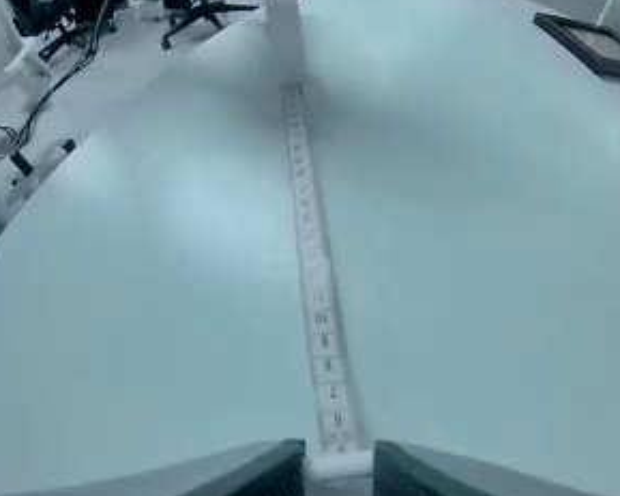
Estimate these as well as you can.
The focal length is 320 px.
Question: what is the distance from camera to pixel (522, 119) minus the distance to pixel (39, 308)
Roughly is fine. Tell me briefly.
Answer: Depth difference is 57 millimetres.

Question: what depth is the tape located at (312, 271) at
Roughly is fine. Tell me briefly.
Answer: Maybe 136 millimetres.

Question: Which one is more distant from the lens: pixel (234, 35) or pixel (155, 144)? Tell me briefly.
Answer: Pixel (234, 35) sits farther back.

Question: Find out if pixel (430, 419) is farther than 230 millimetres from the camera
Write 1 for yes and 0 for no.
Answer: 0

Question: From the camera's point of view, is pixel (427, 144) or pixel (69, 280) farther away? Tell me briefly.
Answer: Looks like pixel (427, 144).

